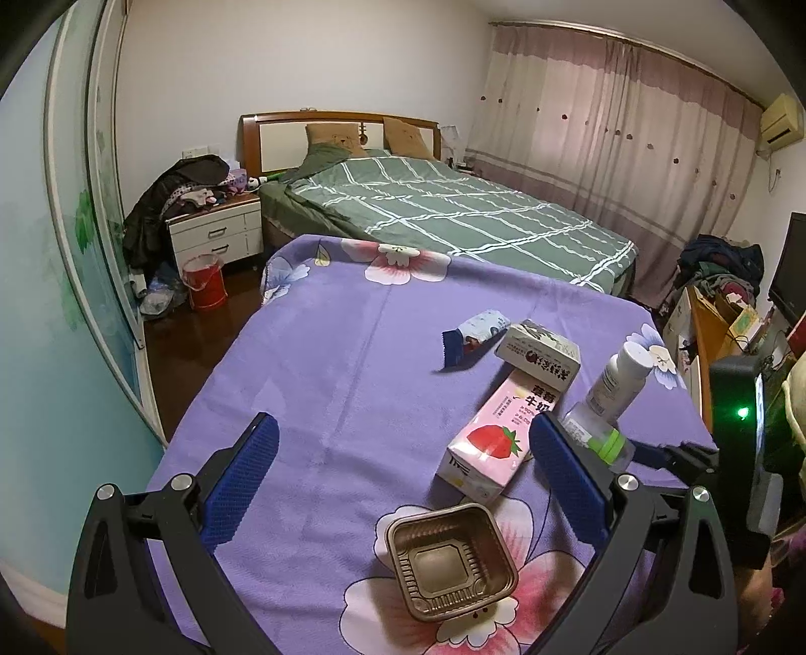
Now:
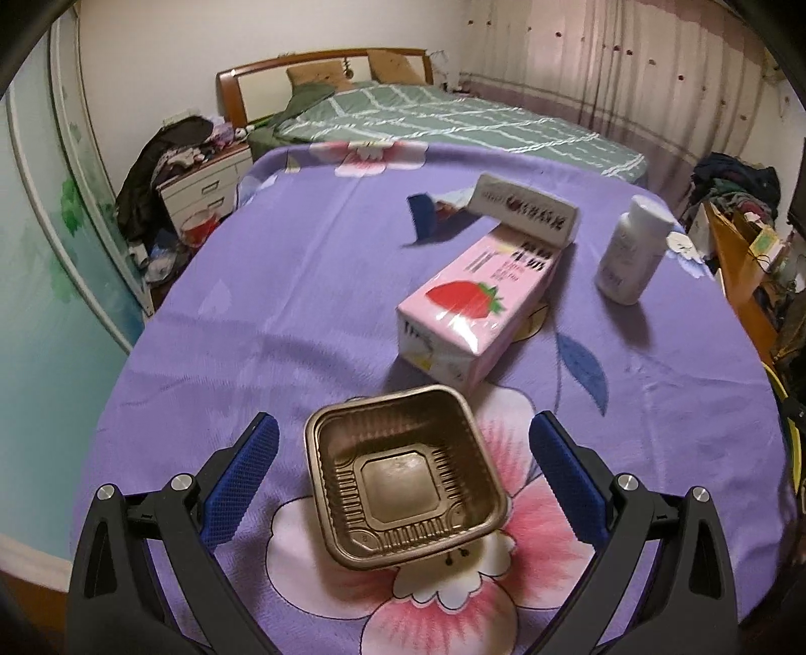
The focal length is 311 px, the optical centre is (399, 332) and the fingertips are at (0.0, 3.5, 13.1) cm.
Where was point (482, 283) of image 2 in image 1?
[506, 427]
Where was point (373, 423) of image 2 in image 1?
[425, 528]
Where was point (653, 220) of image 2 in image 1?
[636, 366]
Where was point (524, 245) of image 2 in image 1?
[534, 388]
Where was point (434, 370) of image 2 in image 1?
[465, 487]
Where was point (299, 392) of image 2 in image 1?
[360, 499]
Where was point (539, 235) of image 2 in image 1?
[548, 382]
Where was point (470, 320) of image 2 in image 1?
[498, 459]
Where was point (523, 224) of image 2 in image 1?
[537, 373]
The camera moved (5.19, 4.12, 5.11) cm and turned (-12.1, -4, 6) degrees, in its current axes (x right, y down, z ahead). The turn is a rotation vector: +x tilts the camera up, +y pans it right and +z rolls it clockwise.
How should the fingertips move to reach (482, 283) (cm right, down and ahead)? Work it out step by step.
Same point in image 1: (506, 427)
Lens distortion: too large to triangulate
Depth ≈ 15.8 cm
Right of the camera ≈ 4.4 cm
Down from the camera ≈ -2.5 cm
From the fingertips = (right, down, depth) - fingertips = (4.4, -2.5, 15.8) - (0.0, 3.5, 13.1) = (4.4, -6.0, 2.7) cm
Between the fingers? no
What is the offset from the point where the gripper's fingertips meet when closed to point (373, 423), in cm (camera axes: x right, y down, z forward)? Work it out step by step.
Same point in image 1: (425, 528)
Lens distortion: too large to triangulate
Depth ≈ 13.4 cm
Right of the camera ≈ -1.1 cm
Down from the camera ≈ 4.1 cm
From the fingertips = (right, down, depth) - fingertips = (-1.1, 4.1, 13.4) - (0.0, 3.5, 13.1) = (-1.1, 0.6, 0.3) cm
Between the fingers? yes
